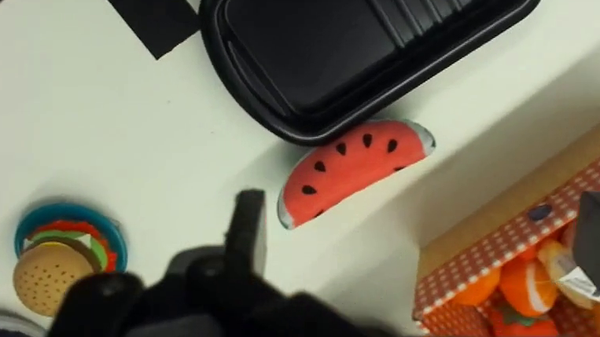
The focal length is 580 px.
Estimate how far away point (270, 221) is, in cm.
52.1
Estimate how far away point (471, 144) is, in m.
0.50
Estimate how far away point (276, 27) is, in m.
0.46
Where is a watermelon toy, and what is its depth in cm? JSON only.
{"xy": [386, 144], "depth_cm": 44.4}
